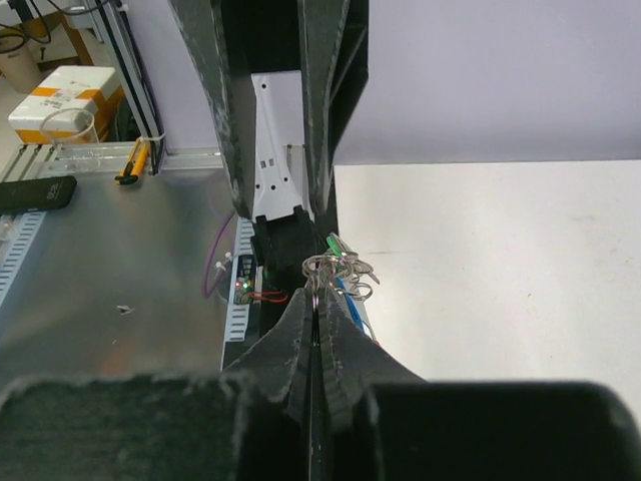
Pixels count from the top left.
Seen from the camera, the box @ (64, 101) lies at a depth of 46.2 in.
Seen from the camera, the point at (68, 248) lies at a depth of 27.3 in.
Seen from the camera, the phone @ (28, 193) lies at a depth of 29.8 in.
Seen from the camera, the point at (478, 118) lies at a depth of 31.6 in.
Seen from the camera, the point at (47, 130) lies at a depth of 42.3 in.
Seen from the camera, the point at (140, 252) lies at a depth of 27.0 in.
